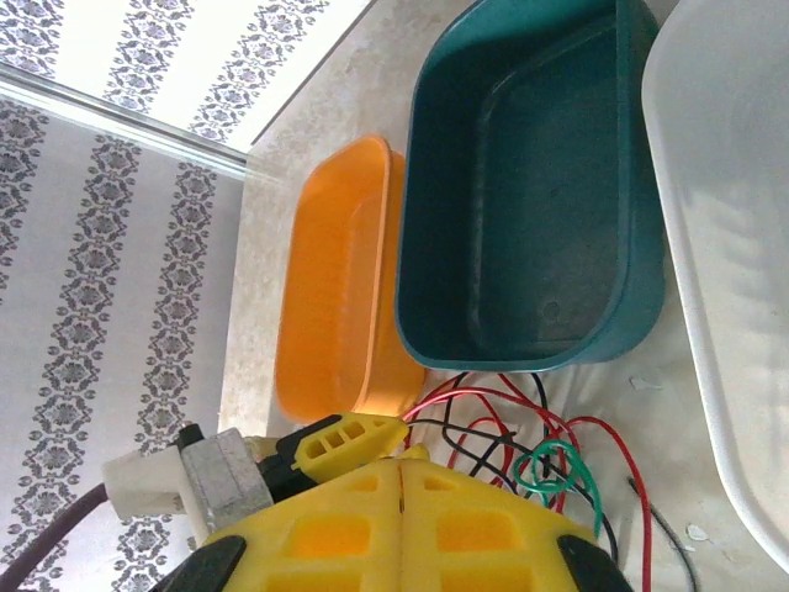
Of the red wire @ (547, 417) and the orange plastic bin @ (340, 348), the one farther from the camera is the orange plastic bin.
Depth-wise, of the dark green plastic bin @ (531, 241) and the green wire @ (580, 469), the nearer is the green wire.
